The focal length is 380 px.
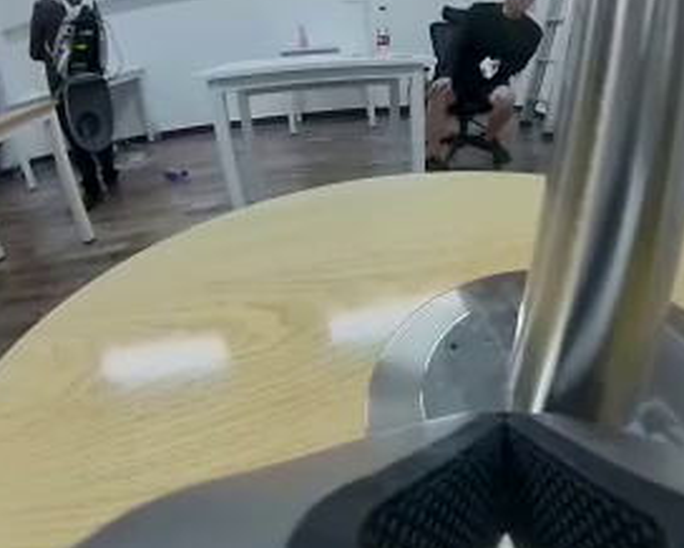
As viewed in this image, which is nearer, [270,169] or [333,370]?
[333,370]

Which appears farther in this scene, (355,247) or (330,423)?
(355,247)

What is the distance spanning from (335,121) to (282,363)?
400.9 cm

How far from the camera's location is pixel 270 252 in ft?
1.02

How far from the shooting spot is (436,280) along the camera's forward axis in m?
0.25

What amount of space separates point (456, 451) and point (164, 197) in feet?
9.34

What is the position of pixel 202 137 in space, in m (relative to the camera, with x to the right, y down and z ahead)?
(-1.494, -1.345, 3.973)

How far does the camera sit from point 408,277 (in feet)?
0.85

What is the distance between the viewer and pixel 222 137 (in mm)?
1470

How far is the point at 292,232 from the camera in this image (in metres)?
0.33

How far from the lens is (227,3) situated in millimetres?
3435

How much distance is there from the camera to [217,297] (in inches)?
10.85

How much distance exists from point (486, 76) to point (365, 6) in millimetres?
958

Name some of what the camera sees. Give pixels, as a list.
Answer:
- stem (607,31)

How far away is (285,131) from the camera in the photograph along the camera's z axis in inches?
146.10

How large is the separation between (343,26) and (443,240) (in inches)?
63.26

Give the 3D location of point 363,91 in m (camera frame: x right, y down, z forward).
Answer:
(0.136, -1.966, 3.952)

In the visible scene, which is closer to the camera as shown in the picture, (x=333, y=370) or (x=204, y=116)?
(x=333, y=370)
